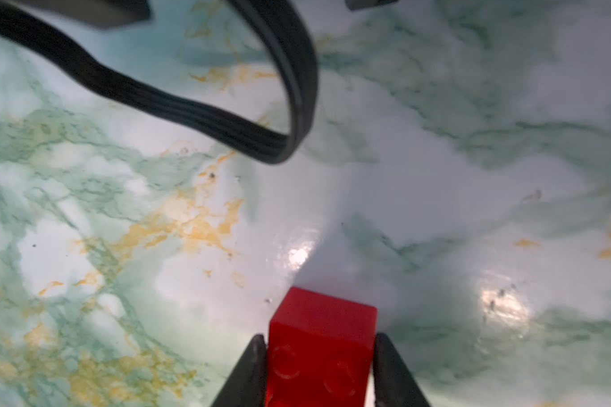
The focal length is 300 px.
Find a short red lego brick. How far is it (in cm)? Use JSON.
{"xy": [322, 328], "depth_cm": 8.7}
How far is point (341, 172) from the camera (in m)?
0.10
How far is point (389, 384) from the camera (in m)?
0.07
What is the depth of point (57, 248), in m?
0.14
